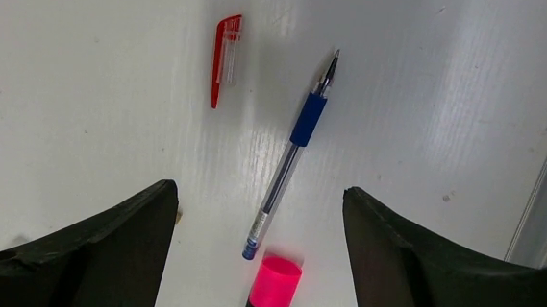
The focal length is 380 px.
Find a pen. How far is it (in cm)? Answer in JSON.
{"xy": [314, 104], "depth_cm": 20.0}
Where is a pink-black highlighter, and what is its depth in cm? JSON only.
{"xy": [278, 276], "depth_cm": 23.1}
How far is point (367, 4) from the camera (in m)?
0.19
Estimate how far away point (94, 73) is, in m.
0.21
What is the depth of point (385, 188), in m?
0.22
